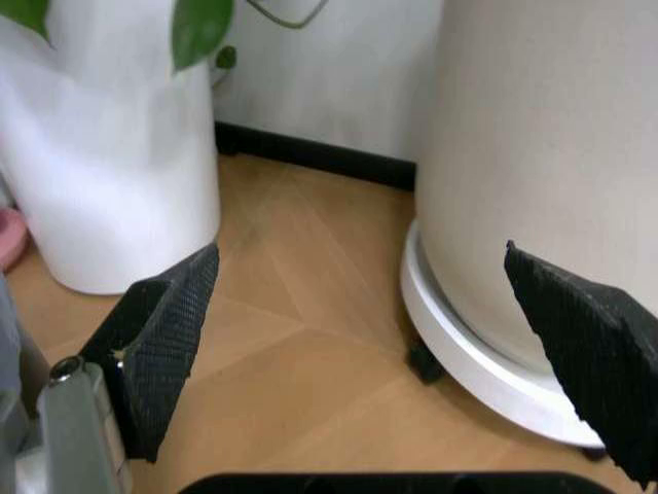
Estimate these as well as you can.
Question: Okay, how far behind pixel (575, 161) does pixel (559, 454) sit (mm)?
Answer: Around 164 mm

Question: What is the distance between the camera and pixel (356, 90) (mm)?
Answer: Around 824 mm

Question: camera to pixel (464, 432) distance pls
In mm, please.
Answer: Around 463 mm

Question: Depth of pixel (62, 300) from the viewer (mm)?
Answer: Around 580 mm

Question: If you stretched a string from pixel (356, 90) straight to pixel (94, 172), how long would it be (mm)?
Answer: Around 580 mm

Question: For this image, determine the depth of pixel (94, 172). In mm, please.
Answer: Around 476 mm

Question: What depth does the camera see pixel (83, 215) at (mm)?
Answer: Around 504 mm

